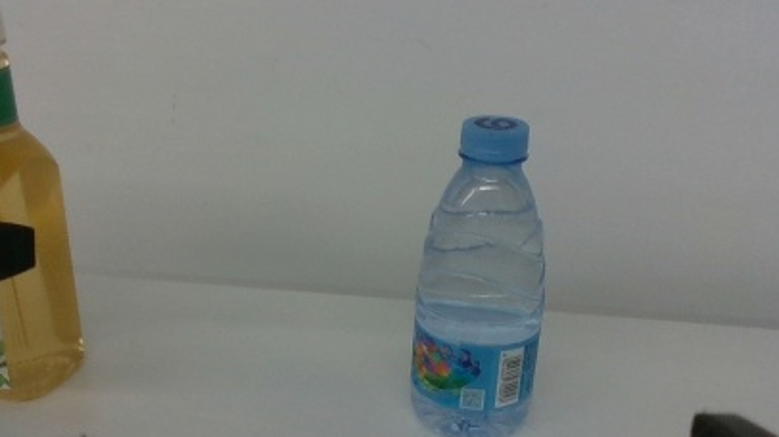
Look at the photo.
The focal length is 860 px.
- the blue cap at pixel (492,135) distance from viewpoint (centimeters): 42.4
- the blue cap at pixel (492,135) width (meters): 0.033
